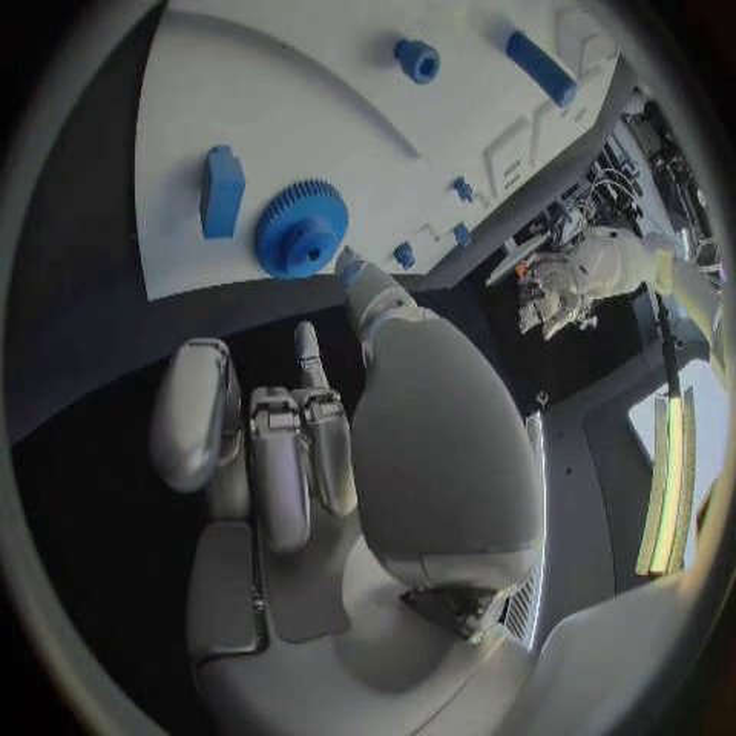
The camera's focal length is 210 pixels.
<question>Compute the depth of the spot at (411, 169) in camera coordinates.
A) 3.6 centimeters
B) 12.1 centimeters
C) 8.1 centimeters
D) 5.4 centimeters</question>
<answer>B</answer>
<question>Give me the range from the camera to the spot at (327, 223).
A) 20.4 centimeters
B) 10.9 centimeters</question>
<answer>B</answer>
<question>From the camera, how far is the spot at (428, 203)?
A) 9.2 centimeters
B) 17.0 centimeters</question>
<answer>B</answer>
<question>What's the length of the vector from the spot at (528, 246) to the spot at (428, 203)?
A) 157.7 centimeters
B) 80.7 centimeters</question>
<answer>A</answer>
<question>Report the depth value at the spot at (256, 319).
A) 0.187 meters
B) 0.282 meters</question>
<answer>A</answer>
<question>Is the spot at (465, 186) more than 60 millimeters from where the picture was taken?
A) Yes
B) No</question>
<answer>A</answer>
